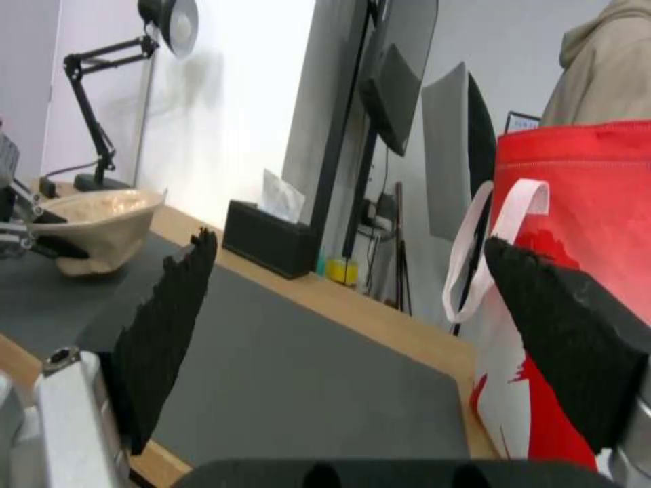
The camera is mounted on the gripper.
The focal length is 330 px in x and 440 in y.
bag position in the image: x=577, y=189
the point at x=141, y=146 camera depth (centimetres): 112
